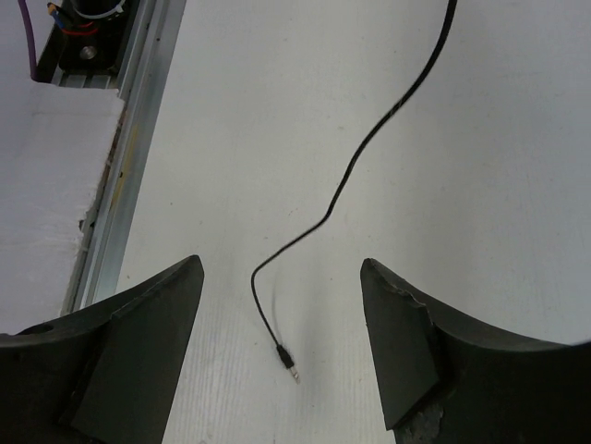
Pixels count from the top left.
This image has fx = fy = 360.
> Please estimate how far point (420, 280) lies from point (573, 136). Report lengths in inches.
9.1 in
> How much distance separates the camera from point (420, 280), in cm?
32.2 cm
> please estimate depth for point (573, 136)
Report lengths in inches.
14.6 in
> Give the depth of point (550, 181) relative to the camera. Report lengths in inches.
13.9 in
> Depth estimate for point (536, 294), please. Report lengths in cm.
31.3 cm
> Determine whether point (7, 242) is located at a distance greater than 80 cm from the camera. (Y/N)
N
